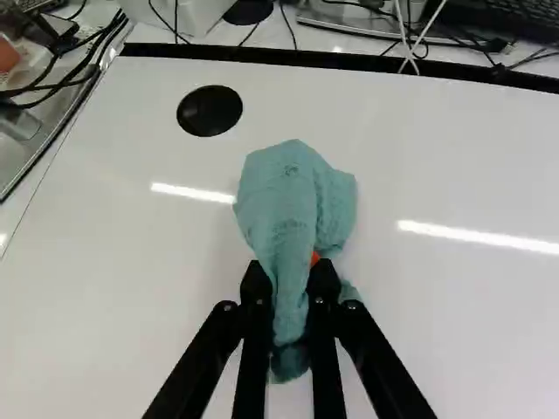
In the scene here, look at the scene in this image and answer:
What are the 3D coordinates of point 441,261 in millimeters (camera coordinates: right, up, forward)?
(148, -43, 198)

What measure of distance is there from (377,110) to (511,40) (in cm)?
24.3

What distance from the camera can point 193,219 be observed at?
0.719 feet

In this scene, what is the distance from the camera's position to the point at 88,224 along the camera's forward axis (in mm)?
220

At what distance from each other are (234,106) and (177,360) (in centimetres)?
28.4

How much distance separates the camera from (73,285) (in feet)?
0.647

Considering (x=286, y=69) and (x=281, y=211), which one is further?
(x=286, y=69)

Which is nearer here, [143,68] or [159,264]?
[159,264]

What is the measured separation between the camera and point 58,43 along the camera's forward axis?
370 millimetres

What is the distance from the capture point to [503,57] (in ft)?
0.912

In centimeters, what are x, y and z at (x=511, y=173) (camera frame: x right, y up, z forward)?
(25.1, 4.9, 22.6)

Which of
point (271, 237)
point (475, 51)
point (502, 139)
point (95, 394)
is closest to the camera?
point (271, 237)

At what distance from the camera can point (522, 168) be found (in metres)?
0.228

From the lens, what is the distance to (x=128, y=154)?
0.250 meters

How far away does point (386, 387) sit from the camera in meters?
0.084

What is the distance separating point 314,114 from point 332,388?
0.267m

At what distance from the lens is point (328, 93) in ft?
0.893

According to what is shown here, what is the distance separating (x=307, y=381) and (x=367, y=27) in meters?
0.441

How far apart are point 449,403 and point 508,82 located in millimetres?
395

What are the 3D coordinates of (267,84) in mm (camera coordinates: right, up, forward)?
(-27, 180, 281)

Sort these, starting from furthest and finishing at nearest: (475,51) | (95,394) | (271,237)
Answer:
(475,51) → (95,394) → (271,237)

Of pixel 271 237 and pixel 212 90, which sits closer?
pixel 271 237

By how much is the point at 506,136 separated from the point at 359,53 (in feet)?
0.707
